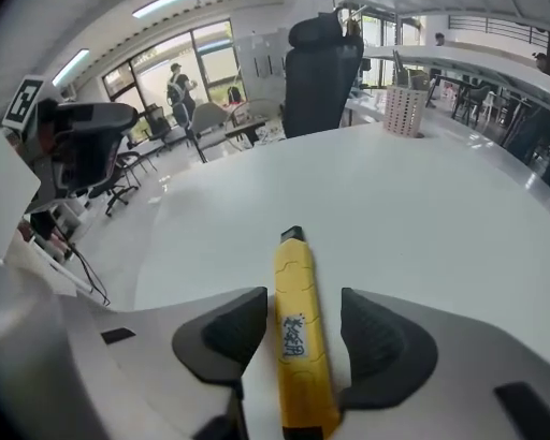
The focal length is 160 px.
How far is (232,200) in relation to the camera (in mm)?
224

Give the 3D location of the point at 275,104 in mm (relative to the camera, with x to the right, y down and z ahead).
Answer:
(-76, -3094, 3830)

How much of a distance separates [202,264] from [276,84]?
479.3 cm

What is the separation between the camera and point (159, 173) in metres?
2.762

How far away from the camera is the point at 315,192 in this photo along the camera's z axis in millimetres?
197

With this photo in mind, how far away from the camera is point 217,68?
352.4cm

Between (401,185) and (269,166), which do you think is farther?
(269,166)

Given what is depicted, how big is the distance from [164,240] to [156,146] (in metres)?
4.651

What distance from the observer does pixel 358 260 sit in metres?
0.127

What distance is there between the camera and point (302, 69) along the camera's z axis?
2.163 feet

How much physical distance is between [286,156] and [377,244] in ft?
0.695

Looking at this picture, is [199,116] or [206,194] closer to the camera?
[206,194]

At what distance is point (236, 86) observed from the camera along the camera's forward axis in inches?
156.19

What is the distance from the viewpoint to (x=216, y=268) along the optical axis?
0.517 feet

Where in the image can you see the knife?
[298,341]

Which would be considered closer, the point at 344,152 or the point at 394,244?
the point at 394,244

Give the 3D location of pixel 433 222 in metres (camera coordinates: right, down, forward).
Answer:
(0.167, 0.005, 0.126)

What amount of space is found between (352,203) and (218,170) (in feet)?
0.791
